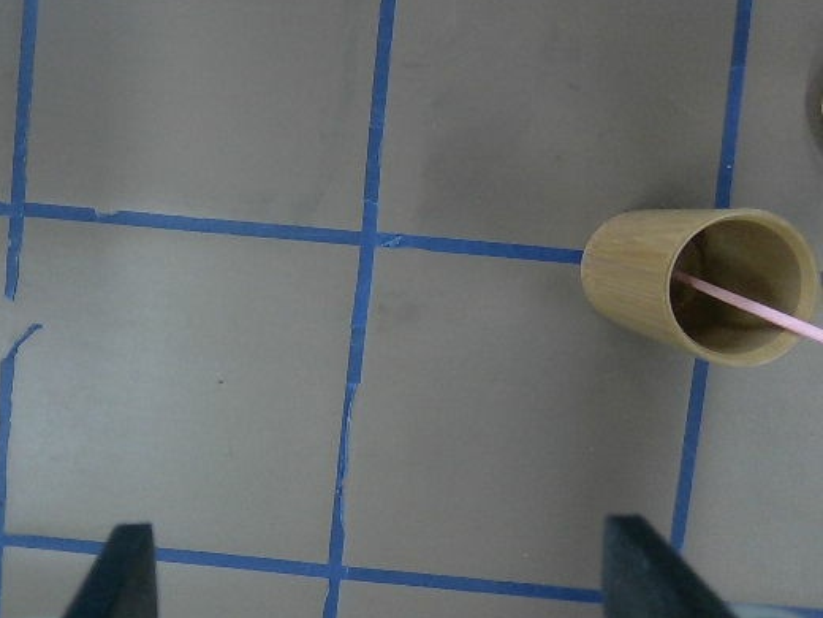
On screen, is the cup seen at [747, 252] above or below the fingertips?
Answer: Above.
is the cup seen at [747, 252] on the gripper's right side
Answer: Yes.
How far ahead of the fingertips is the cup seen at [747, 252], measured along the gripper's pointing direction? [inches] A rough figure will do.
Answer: 11 inches forward.
